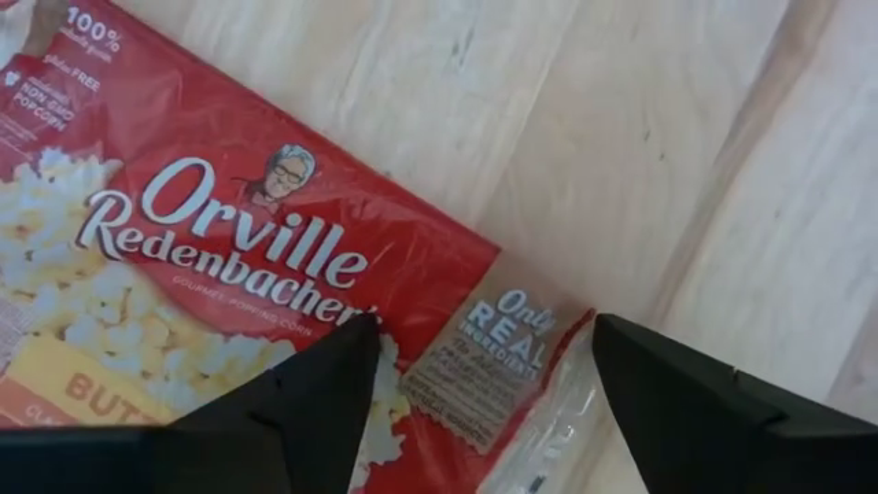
The side-to-side move that centers the gripper on the red popcorn bag at (247, 275) is two inches to the left.
Relative to the camera, the red popcorn bag at (247, 275) sits at a depth of four inches.
